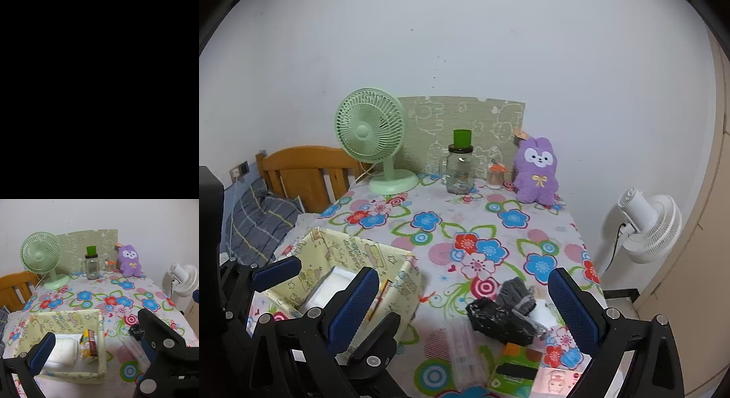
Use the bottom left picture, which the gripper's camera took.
The estimated distance from the flowered table at x=96, y=290 to the pale yellow fabric box at x=69, y=320 is 0.26 metres.
In camera coordinates, the green desk fan at x=40, y=256 has a depth of 0.38 metres.
The direct distance between pixel x=136, y=268 and the folded white cloth at x=64, y=351 works out to 0.55 metres.
From the look of it, the folded white cloth at x=64, y=351 is 0.22 metres from the camera.
